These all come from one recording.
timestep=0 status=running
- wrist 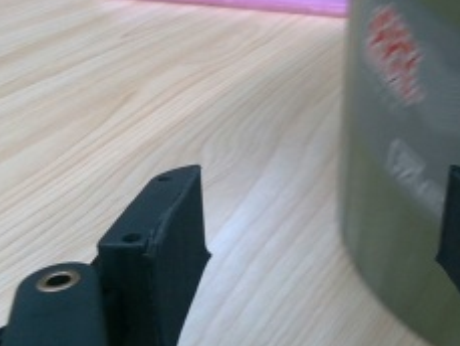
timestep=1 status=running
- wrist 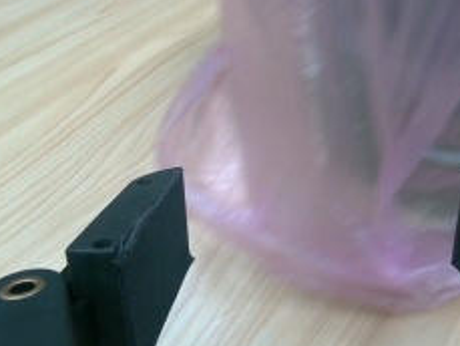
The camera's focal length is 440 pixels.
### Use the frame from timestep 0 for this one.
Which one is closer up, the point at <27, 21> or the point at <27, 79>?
the point at <27, 79>

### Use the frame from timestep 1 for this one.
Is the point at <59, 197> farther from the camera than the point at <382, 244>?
Yes

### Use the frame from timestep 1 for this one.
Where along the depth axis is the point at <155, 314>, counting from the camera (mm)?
Estimated at 84 mm.

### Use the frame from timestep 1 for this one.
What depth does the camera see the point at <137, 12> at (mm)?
The camera is 341 mm from the point at <137, 12>.

